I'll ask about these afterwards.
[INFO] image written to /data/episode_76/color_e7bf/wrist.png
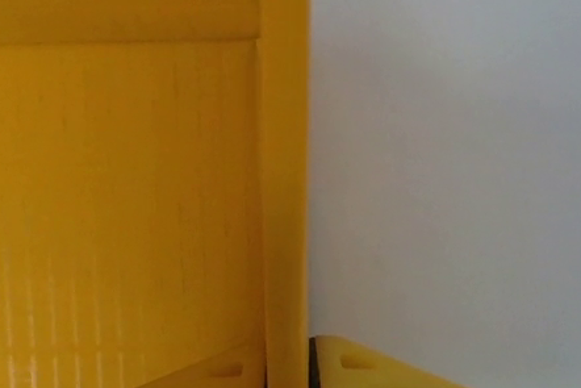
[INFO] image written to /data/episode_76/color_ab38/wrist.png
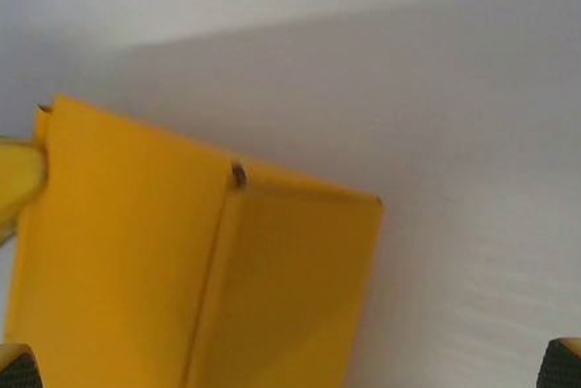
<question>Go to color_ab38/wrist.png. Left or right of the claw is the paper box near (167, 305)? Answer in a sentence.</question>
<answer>To reach the paper box near (167, 305), the hand has to go left.</answer>
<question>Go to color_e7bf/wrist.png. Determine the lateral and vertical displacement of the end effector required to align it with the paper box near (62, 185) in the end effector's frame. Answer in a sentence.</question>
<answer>Lining the jaws up with the paper box near (62, 185) requires a translation of 47 mm to the left and 25 mm up.</answer>
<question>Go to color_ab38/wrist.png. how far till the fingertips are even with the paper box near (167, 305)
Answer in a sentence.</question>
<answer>Along the gripper's pointing direction, the paper box near (167, 305) lies ahead of the fingertips by 30 mm.</answer>
